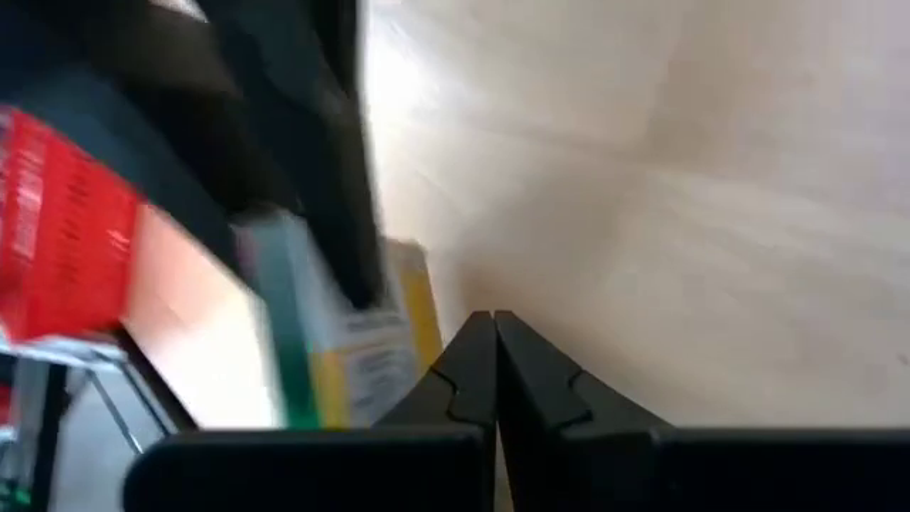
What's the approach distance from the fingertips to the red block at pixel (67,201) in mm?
176
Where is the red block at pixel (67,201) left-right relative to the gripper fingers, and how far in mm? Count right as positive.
-246
